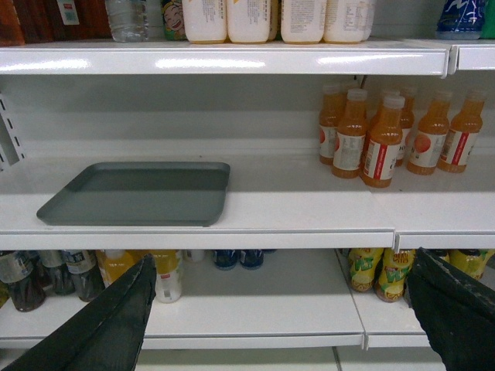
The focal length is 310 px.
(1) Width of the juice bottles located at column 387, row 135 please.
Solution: Around 6.4 cm across.
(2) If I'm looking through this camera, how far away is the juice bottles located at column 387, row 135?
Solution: I'd estimate 63.6 cm.
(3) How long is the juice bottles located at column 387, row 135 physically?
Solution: My estimate is 19.6 cm.
